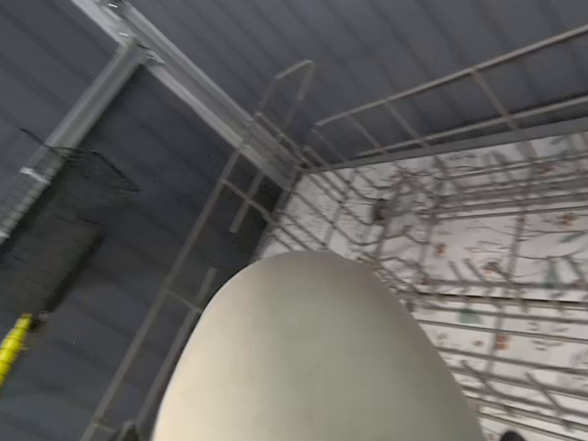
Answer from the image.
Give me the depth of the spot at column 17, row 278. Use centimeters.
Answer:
About 69.1 centimeters
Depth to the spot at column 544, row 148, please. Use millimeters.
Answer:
About 529 millimeters
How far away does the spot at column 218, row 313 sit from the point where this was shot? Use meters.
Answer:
About 0.102 meters
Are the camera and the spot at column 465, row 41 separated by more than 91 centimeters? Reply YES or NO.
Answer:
NO
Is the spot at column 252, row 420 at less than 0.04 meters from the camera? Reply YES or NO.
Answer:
NO
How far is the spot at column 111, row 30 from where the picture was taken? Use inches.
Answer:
About 31.8 inches
